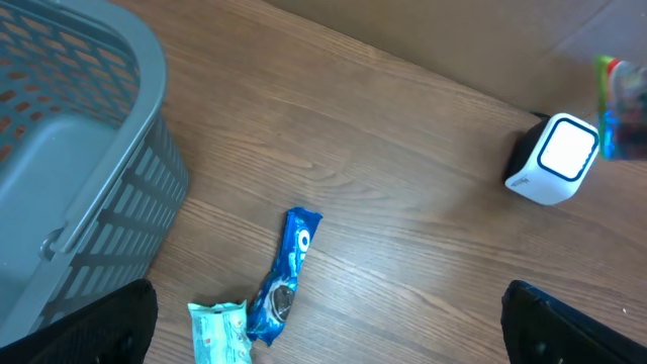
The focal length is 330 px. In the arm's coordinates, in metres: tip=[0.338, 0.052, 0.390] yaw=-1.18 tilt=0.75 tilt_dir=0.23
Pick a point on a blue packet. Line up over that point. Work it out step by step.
Blue packet: at (273, 303)
Where the gripper would land: (284, 282)
Offset right in the picture ≈ -0.014 m
Offset up in the picture ≈ -0.027 m
Picture right, in the arm's axes = (cos(yaw), sin(yaw)) = (cos(-1.18), sin(-1.18)) = (0.381, -0.925)
Picture up, in the arm's axes = (-sin(yaw), cos(yaw)) = (0.925, 0.381)
Move = offset right × picture right + offset up × picture up = -0.014 × (0.381, -0.925) + (-0.027) × (0.925, 0.381) = (-0.030, 0.003) m
Target = tip + move = (0.338, 0.052) + (-0.030, 0.003) = (0.308, 0.055) m
Distance to move = √((-0.030)² + 0.003²) = 0.030 m
Already lined up (within 0.02 m)? 0.030 ≥ 0.02, so no
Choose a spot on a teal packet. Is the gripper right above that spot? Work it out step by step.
Teal packet: at (218, 322)
Where the gripper would land: (284, 282)
Offset right in the picture ≈ -0.081 m
Offset up in the picture ≈ -0.048 m
Picture right, in the arm's axes = (cos(yaw), sin(yaw)) = (cos(-1.18), sin(-1.18)) = (0.381, -0.925)
Picture up, in the arm's axes = (-sin(yaw), cos(yaw)) = (0.925, 0.381)
Move = offset right × picture right + offset up × picture up = -0.081 × (0.381, -0.925) + (-0.048) × (0.925, 0.381) = (-0.075, 0.057) m
Target = tip + move = (0.338, 0.052) + (-0.075, 0.057) = (0.263, 0.109) m
Distance to move = √((-0.075)² + 0.057²) = 0.094 m
Lined up (within 0.02 m)? 0.094 ≥ 0.02, so no
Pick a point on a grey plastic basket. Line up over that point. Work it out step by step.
Grey plastic basket: at (95, 177)
Where the gripper would land: (284, 282)
Offset right in the picture ≈ -0.134 m
Offset up in the picture ≈ 0.068 m
Picture right, in the arm's axes = (cos(yaw), sin(yaw)) = (cos(-1.18), sin(-1.18)) = (0.381, -0.925)
Picture up, in the arm's axes = (-sin(yaw), cos(yaw)) = (0.925, 0.381)
Move = offset right × picture right + offset up × picture up = -0.134 × (0.381, -0.925) + 0.068 × (0.925, 0.381) = (0.012, 0.150) m
Target = tip + move = (0.338, 0.052) + (0.012, 0.150) = (0.350, 0.202) m
Distance to move = √(0.012² + 0.150²) = 0.150 m
Already lined up (within 0.02 m)? 0.150 ≥ 0.02, so no
